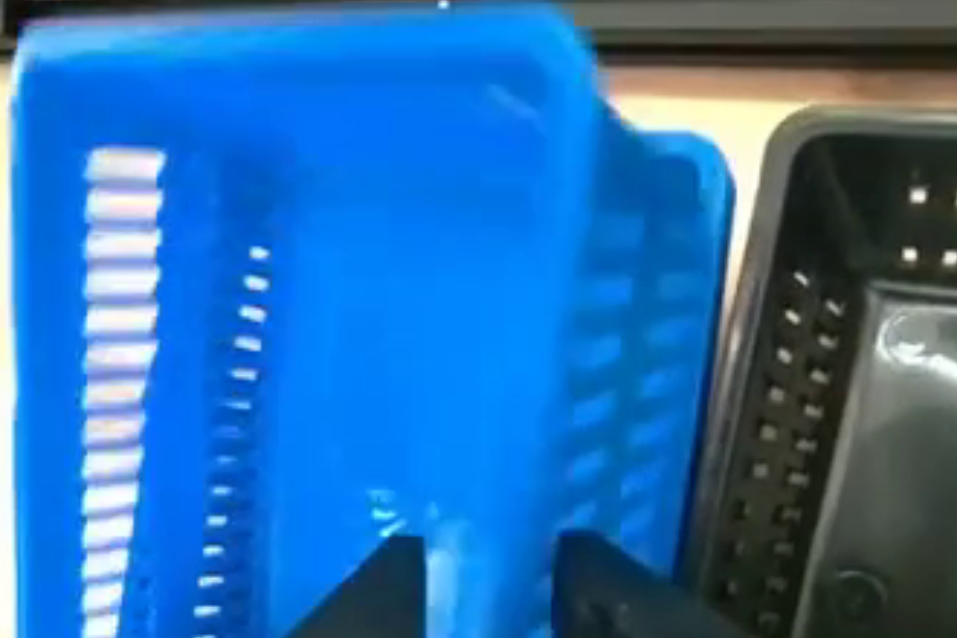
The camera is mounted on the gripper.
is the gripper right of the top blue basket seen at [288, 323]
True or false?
true
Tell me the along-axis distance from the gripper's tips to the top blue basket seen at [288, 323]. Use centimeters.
9.8 centimeters
